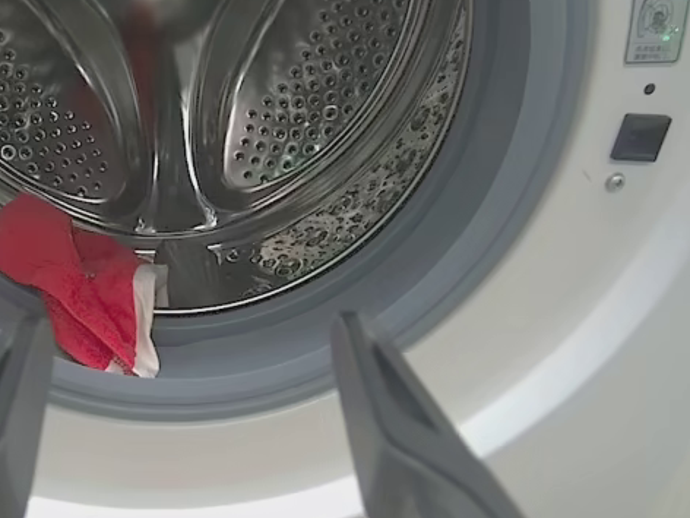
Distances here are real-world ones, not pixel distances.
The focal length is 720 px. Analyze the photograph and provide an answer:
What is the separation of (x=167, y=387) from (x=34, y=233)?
12.0 cm

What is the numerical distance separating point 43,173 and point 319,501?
351 mm

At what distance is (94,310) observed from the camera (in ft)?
1.03

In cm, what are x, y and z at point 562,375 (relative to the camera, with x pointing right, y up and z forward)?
(8.9, -4.8, 33.3)

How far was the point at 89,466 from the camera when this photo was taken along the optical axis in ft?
1.01

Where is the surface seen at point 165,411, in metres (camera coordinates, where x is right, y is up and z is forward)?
(-0.074, -0.065, 0.296)

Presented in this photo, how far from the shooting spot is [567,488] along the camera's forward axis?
38.7 cm

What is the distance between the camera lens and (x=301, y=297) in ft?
1.06

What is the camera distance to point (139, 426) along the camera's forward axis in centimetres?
30.1

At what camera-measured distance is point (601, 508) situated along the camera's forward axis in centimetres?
41.0

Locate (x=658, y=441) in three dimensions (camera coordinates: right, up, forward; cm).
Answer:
(14.8, -8.7, 39.1)

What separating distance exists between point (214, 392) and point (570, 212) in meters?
0.16

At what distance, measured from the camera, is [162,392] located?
11.67 inches

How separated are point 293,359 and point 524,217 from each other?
107 millimetres

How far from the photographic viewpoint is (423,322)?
1.035ft

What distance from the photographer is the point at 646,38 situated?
28.4 cm

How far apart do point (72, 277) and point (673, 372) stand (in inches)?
10.93
